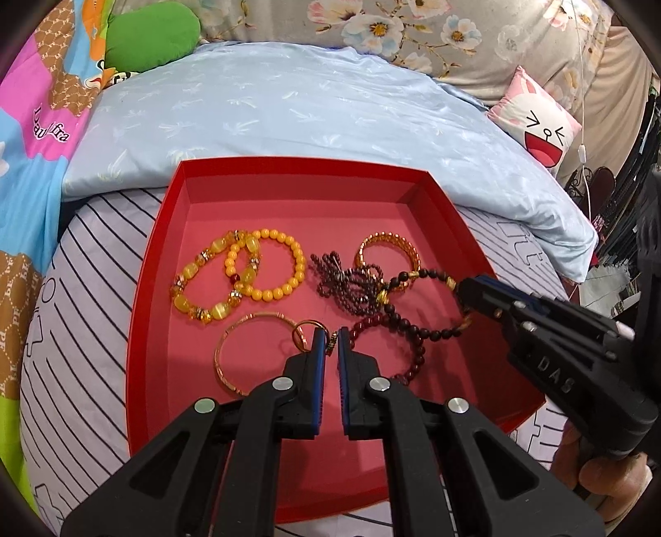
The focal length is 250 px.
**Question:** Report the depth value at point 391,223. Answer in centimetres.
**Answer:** 24.7 cm.

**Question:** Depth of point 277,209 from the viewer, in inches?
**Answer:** 8.8 in.

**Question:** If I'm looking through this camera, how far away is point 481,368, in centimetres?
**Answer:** 16.8 cm.

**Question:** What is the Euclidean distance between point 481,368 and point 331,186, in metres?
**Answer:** 0.209 m.

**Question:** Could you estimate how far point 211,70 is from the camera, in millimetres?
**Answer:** 380 mm.

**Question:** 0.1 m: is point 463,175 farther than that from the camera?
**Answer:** Yes.

